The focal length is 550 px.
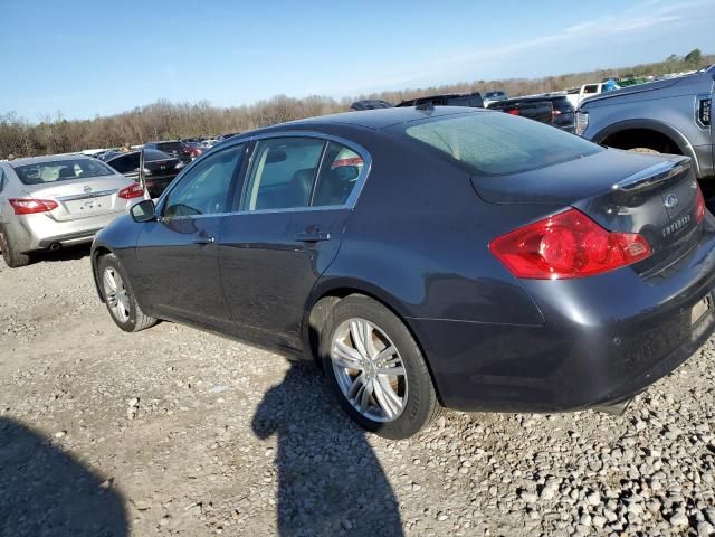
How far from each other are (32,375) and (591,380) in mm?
4095

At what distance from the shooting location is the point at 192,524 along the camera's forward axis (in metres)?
2.45

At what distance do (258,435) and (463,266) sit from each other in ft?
5.12

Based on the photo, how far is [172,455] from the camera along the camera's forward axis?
299 cm

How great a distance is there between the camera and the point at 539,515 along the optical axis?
2.22 meters

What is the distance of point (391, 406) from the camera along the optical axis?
9.07 feet

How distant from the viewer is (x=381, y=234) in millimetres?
2607

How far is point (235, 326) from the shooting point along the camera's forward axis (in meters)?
3.62

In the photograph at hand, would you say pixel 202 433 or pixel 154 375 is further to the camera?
pixel 154 375

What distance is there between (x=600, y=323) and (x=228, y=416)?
2199mm

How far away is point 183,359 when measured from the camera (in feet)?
13.9

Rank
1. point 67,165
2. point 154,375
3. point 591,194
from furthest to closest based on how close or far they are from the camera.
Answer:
point 67,165 → point 154,375 → point 591,194

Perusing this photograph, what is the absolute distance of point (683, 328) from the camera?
2340 mm

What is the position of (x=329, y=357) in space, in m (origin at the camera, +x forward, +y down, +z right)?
(2.97, 0.48, -0.15)

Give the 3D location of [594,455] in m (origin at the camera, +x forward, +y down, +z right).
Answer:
(2.53, 0.86, 1.09)

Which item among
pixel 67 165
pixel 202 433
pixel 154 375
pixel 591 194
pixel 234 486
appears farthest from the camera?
pixel 67 165

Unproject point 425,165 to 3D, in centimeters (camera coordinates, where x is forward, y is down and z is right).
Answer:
(262, -49, 32)

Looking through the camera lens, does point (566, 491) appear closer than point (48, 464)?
Yes

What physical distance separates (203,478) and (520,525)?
60.0 inches

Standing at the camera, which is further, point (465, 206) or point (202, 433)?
point (202, 433)

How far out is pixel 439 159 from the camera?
261 cm

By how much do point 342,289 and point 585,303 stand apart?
3.93 ft

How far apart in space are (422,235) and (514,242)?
0.43 metres
